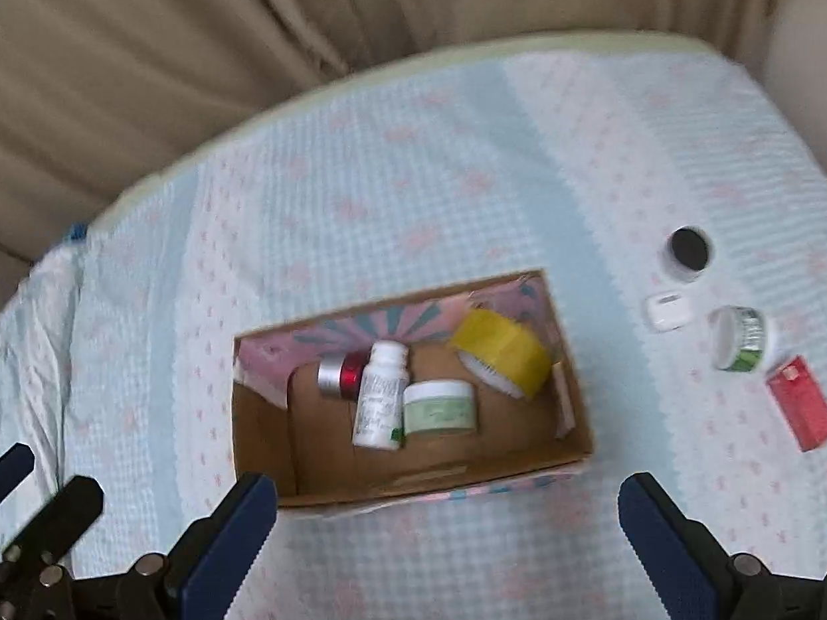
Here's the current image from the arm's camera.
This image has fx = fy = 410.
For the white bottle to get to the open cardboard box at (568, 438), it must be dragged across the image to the right.
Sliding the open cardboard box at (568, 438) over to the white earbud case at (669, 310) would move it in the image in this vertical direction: up.
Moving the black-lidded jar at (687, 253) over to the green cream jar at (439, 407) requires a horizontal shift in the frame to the left.
